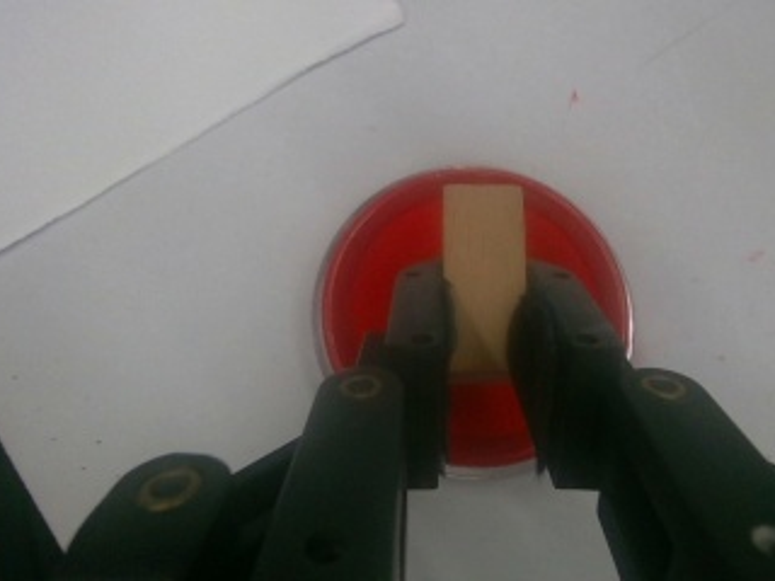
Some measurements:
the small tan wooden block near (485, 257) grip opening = 1.4 centimeters
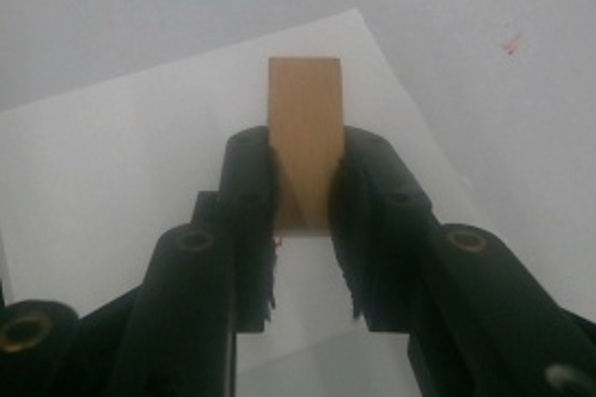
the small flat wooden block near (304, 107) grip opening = 1.5 centimeters
